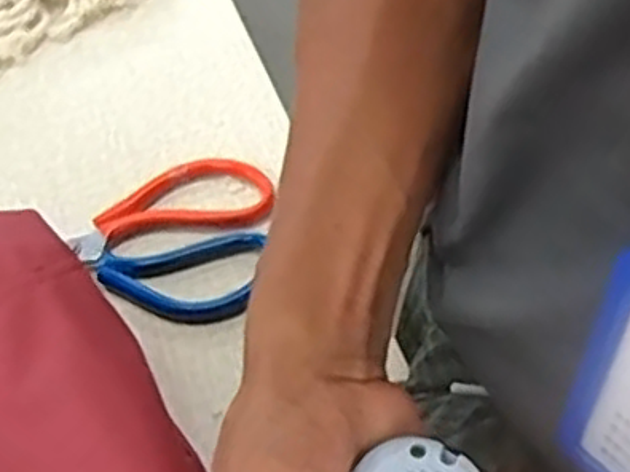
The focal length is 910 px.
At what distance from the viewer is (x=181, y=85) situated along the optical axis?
62.3cm

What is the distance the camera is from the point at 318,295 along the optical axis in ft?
1.049

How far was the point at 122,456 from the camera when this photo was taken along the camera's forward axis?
1.147ft

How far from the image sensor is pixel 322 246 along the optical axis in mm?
325

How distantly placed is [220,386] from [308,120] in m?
0.201

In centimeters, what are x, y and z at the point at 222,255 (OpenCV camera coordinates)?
(-5.3, 1.1, 53.2)

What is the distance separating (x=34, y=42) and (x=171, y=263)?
22.8 cm

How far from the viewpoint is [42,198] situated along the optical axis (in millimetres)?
579

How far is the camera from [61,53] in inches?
25.56

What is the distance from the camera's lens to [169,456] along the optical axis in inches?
14.05

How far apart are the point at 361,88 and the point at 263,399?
0.386 feet

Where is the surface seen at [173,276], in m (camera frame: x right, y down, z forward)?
(-0.081, 0.022, 0.530)

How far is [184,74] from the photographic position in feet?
2.066

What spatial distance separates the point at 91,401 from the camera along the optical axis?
0.361 metres

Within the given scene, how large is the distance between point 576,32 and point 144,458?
0.228 metres

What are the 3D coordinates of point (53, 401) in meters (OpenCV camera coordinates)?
(-0.099, 0.062, 0.356)

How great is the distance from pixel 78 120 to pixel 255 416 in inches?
14.54
